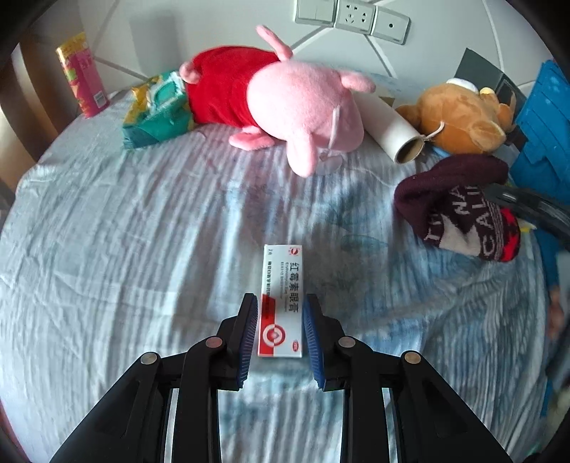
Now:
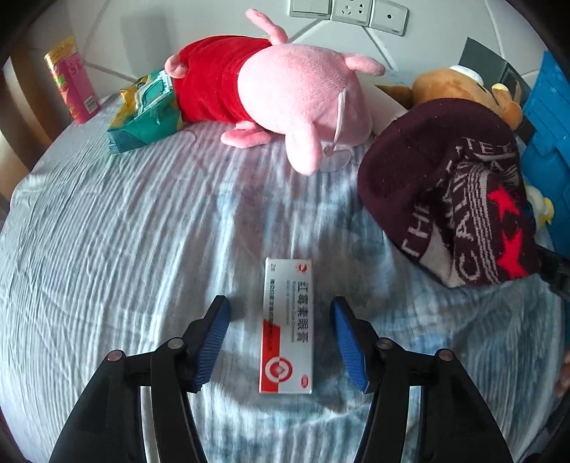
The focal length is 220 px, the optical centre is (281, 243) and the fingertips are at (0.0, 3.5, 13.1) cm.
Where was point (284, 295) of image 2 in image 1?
[278, 273]
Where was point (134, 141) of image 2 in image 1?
[148, 139]
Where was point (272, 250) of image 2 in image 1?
[272, 239]
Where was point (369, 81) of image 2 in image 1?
[363, 93]
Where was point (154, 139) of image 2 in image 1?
[166, 137]
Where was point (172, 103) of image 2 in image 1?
[184, 105]
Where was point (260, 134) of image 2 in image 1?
[265, 138]
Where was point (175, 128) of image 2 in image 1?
[186, 128]
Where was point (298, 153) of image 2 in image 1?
[297, 159]
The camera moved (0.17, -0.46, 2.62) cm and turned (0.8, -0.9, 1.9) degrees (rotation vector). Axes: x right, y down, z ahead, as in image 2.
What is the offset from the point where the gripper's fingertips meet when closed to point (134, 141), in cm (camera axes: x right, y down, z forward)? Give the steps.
In image 1: (148, 139)
Lens distortion: too large to triangulate
Estimated depth ≈ 17.4 cm
Right of the camera ≈ -15.3 cm
Down from the camera ≈ -10.6 cm
Offset = (right, down, depth) − fingertips = (-15.3, -10.6, 17.4) − (0.0, 3.5, 13.1) = (-15.3, -14.1, 4.3) cm
Between the fingers? no
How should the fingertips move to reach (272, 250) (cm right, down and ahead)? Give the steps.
In image 1: (272, 239)
Lens distortion: small
Corrected for the turn = (272, 239) rotated by (-0.8, 0.9, -1.9) degrees = (275, 242)
Disparity in y = 242 − 250 = -8 px, too small to triangulate
Estimated depth ≈ 13.8 cm
Right of the camera = (x − centre x) × depth ÷ focal length = (272 − 281) × 13.8 ÷ 220 = -0.6 cm
Down from the camera = (y − centre y) × depth ÷ focal length = (250 − 243) × 13.8 ÷ 220 = 0.4 cm
Offset = (right, down, depth) − fingertips = (-0.6, 0.4, 13.8) − (0.0, 3.5, 13.1) = (-0.6, -3.1, 0.7) cm
Between the fingers? no
